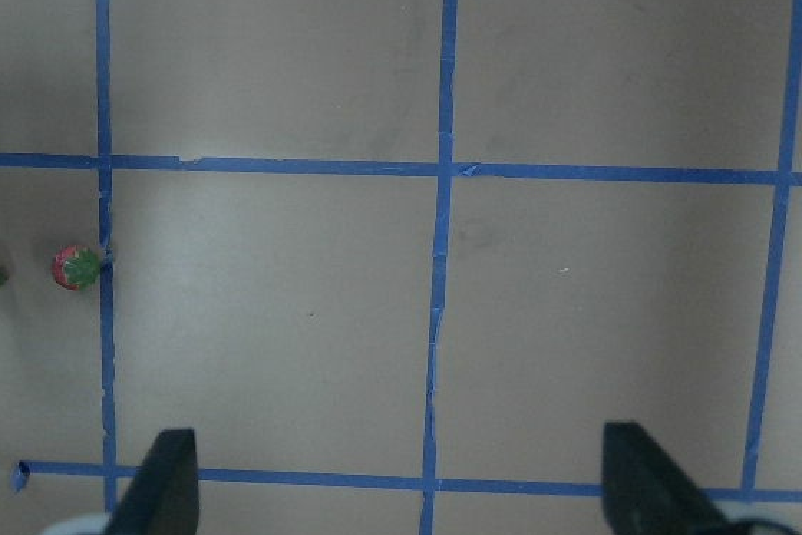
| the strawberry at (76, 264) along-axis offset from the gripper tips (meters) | 0.296 |
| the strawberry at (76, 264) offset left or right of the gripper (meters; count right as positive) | -0.200 |
